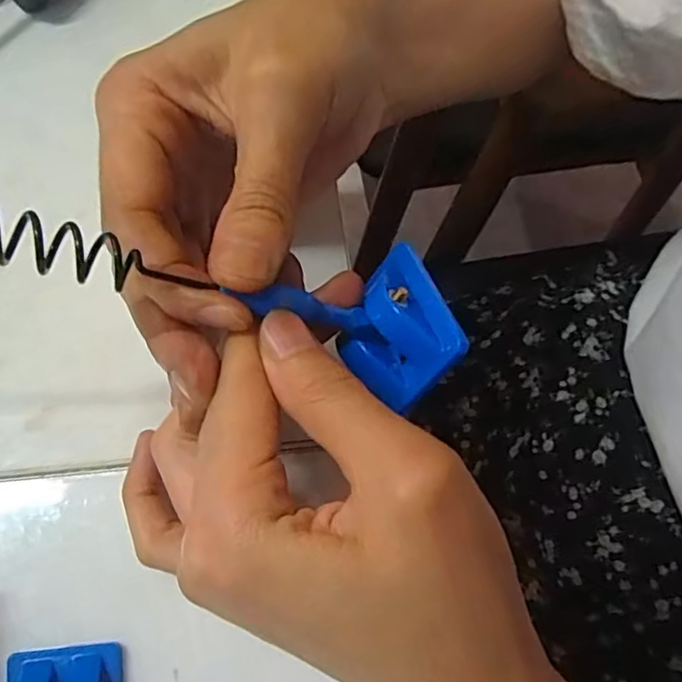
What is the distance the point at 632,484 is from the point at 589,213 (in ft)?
2.785

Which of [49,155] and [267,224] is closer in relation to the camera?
[267,224]

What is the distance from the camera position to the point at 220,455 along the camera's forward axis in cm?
12.9

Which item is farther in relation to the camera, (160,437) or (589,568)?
(589,568)

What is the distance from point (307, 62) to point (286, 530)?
112 mm

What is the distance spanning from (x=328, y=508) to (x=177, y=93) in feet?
0.381

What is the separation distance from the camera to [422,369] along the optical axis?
0.544ft

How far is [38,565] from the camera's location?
17.3 cm

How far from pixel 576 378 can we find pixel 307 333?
28.8cm

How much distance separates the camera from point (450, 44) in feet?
0.830

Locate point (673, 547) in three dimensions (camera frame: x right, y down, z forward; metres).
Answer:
(0.179, 0.115, 0.333)

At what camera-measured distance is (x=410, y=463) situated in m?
0.119

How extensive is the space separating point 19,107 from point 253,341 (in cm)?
16.9

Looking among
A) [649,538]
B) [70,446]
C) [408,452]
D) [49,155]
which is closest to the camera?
[408,452]

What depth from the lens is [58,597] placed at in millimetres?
170

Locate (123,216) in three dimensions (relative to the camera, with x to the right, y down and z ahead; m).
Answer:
(-0.055, -0.031, 0.150)

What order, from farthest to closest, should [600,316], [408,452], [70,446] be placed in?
[600,316] → [70,446] → [408,452]

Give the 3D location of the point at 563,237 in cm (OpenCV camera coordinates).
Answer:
(37.5, -16.7, 112.2)

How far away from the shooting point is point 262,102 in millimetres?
154

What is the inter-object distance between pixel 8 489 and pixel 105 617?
0.054 m

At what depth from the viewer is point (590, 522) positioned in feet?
1.200

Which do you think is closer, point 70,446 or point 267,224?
point 267,224

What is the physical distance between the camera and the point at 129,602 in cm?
17.2
